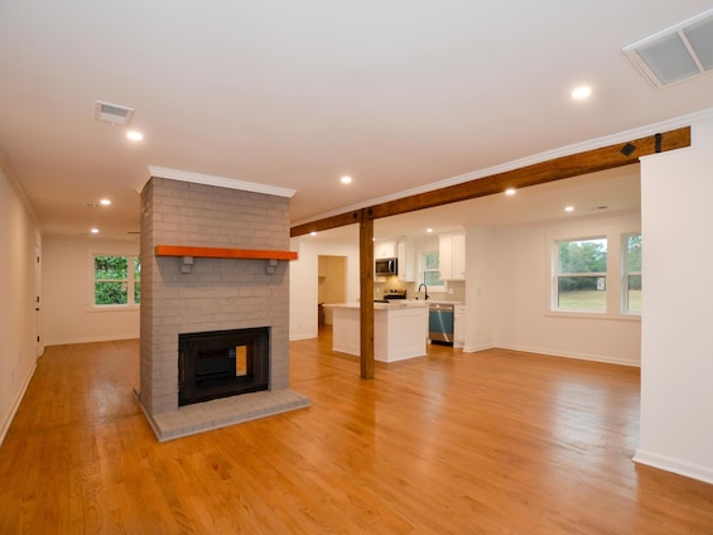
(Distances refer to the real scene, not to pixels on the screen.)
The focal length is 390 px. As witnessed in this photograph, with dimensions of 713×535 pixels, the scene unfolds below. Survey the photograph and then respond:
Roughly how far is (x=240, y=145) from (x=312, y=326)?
651cm

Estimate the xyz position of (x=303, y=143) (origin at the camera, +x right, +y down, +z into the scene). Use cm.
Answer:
(-44, -103, 319)

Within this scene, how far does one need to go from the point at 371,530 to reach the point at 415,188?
3614 millimetres

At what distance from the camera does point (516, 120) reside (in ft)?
9.06

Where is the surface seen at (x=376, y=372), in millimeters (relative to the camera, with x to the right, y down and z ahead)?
(305, 1584, 5812)

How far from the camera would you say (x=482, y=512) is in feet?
7.63

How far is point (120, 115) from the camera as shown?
2.64m

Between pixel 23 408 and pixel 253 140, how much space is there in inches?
156

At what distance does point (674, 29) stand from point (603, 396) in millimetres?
4156

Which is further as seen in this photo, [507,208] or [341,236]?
[341,236]

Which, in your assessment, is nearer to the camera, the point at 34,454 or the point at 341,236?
the point at 34,454

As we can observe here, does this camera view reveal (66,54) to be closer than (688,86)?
Yes

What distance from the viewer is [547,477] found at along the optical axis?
2.73m

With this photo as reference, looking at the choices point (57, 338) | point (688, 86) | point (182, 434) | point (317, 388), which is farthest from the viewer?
point (57, 338)

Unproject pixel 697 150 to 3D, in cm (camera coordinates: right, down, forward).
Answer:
(242, -83, 274)

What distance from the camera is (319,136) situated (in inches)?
121

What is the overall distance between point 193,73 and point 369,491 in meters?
2.77

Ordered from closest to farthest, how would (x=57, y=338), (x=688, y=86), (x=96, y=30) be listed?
(x=96, y=30) → (x=688, y=86) → (x=57, y=338)

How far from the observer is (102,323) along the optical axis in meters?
9.11

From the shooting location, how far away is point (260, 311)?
4533 mm

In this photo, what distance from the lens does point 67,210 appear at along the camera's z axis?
5.90m

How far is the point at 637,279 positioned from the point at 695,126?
4.38 m

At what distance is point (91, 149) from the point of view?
329 cm
